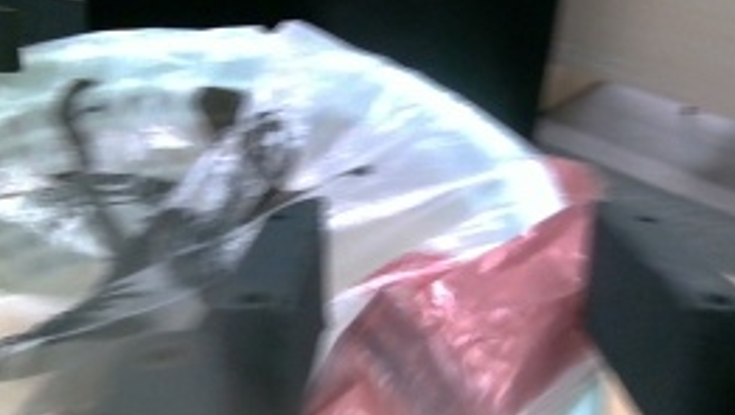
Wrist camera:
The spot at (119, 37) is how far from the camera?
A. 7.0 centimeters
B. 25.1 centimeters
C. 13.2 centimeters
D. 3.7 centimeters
B
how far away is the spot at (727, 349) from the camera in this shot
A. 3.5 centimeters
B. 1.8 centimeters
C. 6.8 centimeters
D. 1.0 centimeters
C
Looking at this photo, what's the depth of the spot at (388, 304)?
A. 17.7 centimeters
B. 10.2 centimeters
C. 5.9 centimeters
B
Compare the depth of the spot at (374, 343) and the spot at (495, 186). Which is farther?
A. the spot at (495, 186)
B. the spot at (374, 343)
A
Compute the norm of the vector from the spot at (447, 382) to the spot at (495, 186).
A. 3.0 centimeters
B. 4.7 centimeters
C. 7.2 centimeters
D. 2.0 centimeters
C
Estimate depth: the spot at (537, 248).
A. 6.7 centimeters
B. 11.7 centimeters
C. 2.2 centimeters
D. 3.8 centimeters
B
